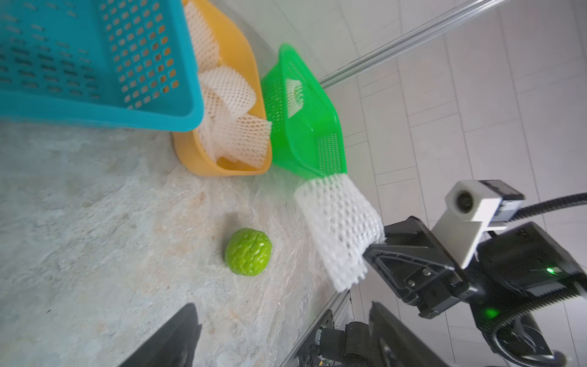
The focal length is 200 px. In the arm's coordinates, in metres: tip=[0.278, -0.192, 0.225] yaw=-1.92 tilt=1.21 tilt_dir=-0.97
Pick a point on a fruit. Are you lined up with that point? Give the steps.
Fruit: at (247, 254)
Spot straight below the gripper: (106, 295)
Gap right in the picture ≈ 0.137 m
Gap up in the picture ≈ 0.047 m
Picture right, in the arm's axes = (cos(yaw), sin(yaw)) = (cos(-1.92), sin(-1.92)) = (-0.342, -0.940)
Picture up, in the arm's axes = (-sin(yaw), cos(yaw)) = (0.940, -0.342)
Move = gap right * picture right + gap up * picture up = 0.137 * (-0.342, -0.940) + 0.047 * (0.940, -0.342) = (-0.003, -0.145) m
Goal = tip + move = (0.278, -0.192) + (-0.003, -0.145) = (0.275, -0.337) m
Length of the move = sqrt((-0.003)^2 + (-0.145)^2) = 0.145 m
Lined up (within 0.02 m)? 0.145 >= 0.02, so no
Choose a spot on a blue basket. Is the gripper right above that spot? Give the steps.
Blue basket: at (98, 64)
Spot straight below the gripper: (106, 295)
Gap right in the picture ≈ -0.070 m
Gap up in the picture ≈ 0.220 m
Picture right, in the arm's axes = (cos(yaw), sin(yaw)) = (cos(-1.92), sin(-1.92)) = (-0.342, -0.940)
Picture up, in the arm's axes = (-sin(yaw), cos(yaw)) = (0.940, -0.342)
Move = gap right * picture right + gap up * picture up = -0.070 * (-0.342, -0.940) + 0.220 * (0.940, -0.342) = (0.231, -0.009) m
Goal = tip + move = (0.278, -0.192) + (0.231, -0.009) = (0.509, -0.201) m
Length of the move = sqrt(0.231^2 + (-0.009)^2) = 0.231 m
Lined up (within 0.02 m)? 0.231 >= 0.02, so no
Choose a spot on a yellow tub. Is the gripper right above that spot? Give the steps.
Yellow tub: at (237, 56)
Spot straight below the gripper: (106, 295)
Gap right in the picture ≈ 0.080 m
Gap up in the picture ≈ 0.372 m
Picture right, in the arm's axes = (cos(yaw), sin(yaw)) = (cos(-1.92), sin(-1.92)) = (-0.342, -0.940)
Picture up, in the arm's axes = (-sin(yaw), cos(yaw)) = (0.940, -0.342)
Move = gap right * picture right + gap up * picture up = 0.080 * (-0.342, -0.940) + 0.372 * (0.940, -0.342) = (0.322, -0.202) m
Goal = tip + move = (0.278, -0.192) + (0.322, -0.202) = (0.600, -0.394) m
Length of the move = sqrt(0.322^2 + (-0.202)^2) = 0.380 m
Lined up (within 0.02 m)? 0.380 >= 0.02, so no
